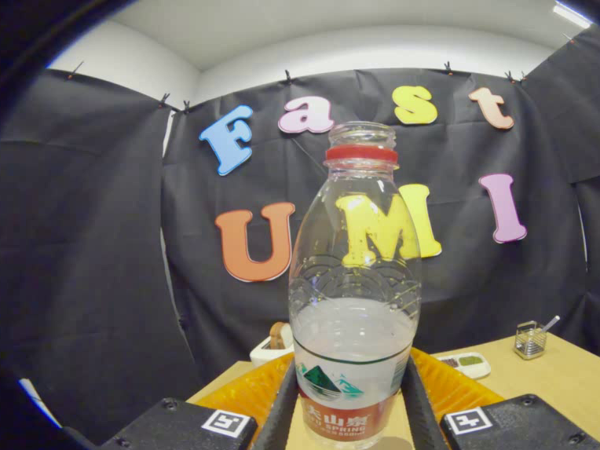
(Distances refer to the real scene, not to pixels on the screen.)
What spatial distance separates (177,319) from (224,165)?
75.9 centimetres

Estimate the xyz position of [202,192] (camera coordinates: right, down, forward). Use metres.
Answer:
(-0.423, -0.166, 1.048)

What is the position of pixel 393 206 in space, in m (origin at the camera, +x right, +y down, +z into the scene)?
(0.036, -0.009, 0.096)

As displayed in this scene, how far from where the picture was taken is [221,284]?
92.2 cm

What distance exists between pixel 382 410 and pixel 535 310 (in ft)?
3.441

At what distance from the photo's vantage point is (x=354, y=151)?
0.097 meters

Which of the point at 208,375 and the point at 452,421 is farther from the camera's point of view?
the point at 208,375

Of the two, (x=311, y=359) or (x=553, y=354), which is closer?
(x=311, y=359)

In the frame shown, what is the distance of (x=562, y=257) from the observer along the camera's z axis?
621 millimetres

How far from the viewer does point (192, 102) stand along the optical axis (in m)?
1.437

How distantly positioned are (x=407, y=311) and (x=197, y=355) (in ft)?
3.662

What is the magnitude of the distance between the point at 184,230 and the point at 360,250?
40.51 inches

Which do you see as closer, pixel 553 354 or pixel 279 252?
pixel 553 354

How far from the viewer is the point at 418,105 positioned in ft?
3.095

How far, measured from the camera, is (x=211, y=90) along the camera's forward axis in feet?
5.010

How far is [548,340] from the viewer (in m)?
0.422

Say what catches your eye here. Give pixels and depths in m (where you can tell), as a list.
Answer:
- tabletop (583, 386)
- orange mat (458, 386): 0.074 m

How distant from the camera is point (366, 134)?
0.098m
